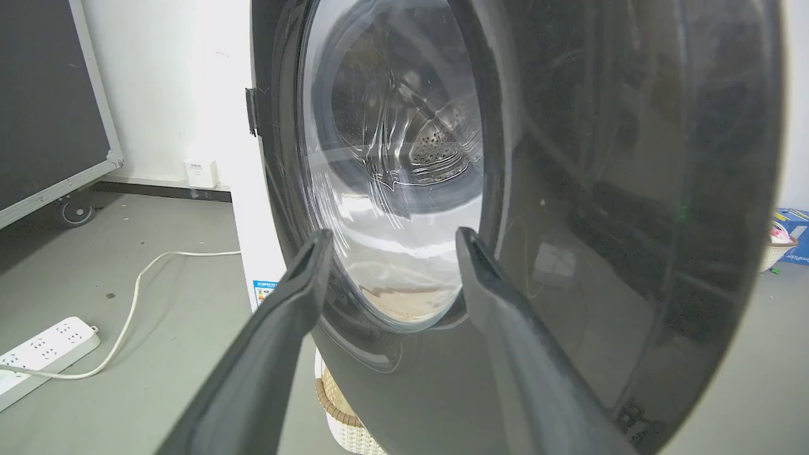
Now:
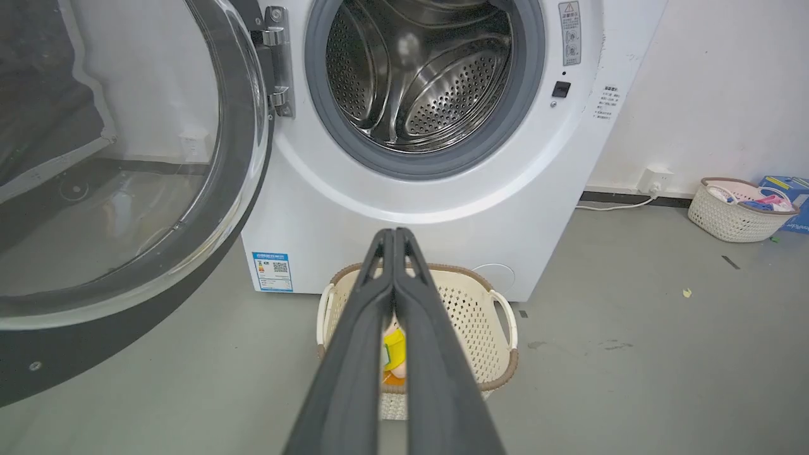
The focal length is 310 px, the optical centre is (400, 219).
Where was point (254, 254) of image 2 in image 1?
[255, 282]
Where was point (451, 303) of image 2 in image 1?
hidden
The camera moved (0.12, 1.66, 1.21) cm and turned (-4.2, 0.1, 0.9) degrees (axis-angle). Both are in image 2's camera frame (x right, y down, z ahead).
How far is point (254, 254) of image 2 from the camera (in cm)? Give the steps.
In image 1: (255, 282)
Lens distortion: small
Corrected for the turn = (255, 282) rotated by (4.2, -0.1, -0.9) degrees = (257, 261)
Disparity in y = 261 - 254 = 7 px, too small to triangulate
Depth ~ 59.4 cm
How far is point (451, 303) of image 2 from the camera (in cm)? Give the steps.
In image 1: hidden, so can't triangulate
Depth ~ 63.2 cm
